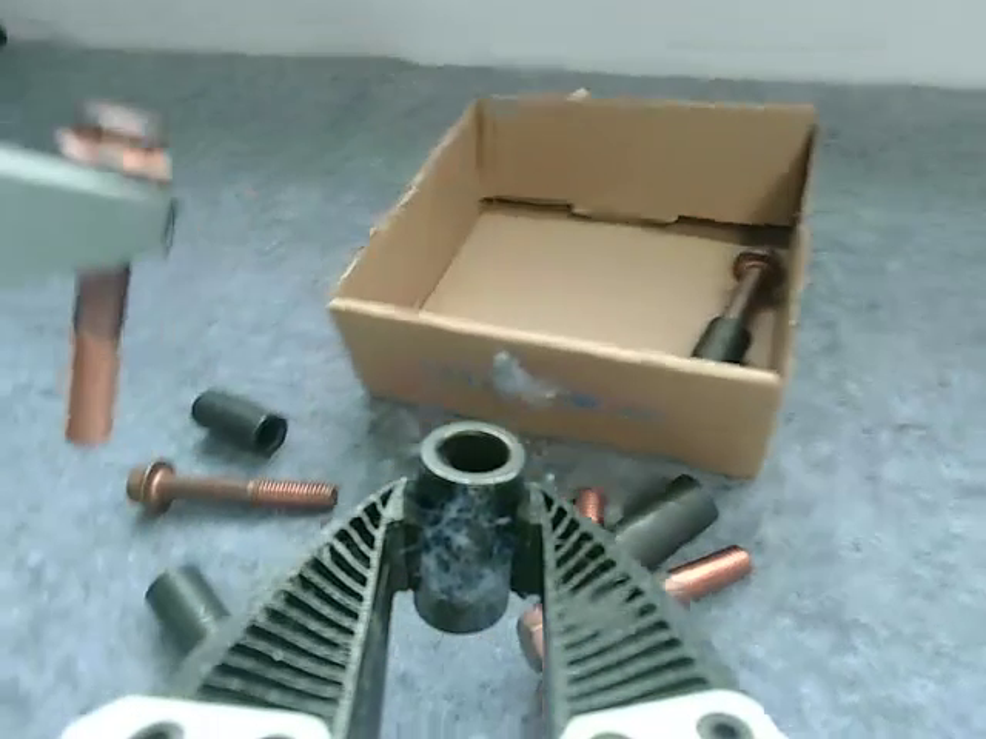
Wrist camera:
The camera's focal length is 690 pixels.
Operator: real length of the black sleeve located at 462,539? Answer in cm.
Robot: 3.5
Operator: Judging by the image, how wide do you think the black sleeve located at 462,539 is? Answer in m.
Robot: 0.017
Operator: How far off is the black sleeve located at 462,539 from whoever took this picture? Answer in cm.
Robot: 10.9
